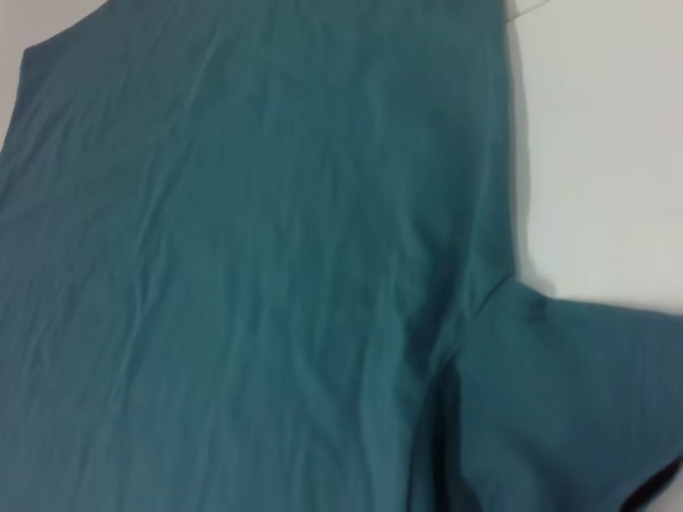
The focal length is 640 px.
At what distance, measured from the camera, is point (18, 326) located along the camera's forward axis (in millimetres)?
479

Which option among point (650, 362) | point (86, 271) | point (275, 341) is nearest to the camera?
point (650, 362)

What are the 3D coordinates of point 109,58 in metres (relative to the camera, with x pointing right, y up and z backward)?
(-0.223, 0.187, -0.610)

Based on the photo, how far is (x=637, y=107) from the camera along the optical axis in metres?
0.27

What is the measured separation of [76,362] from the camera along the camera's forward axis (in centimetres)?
41.7

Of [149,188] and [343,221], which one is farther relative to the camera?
[149,188]

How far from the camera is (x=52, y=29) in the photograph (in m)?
0.75

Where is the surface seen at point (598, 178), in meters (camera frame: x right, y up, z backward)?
(0.101, 0.032, -0.263)

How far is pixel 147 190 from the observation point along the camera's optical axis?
0.46m

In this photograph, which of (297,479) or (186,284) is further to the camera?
(186,284)

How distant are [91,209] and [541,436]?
0.39 metres

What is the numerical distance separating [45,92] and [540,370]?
24.07 inches

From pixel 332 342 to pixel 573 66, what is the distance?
16.7 centimetres

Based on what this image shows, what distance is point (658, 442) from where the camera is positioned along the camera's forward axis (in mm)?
205

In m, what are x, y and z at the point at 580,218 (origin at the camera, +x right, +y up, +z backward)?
(0.092, 0.016, -0.259)

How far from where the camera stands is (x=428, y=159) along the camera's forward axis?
1.043 feet

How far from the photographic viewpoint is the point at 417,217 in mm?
305

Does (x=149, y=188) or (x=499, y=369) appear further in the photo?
(x=149, y=188)

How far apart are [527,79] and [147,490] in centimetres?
27.6

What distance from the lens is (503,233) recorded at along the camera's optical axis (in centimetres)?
27.3

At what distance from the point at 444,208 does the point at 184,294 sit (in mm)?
172

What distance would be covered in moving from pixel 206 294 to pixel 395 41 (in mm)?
183

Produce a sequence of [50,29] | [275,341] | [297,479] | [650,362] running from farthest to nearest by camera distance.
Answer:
[50,29] → [275,341] → [297,479] → [650,362]
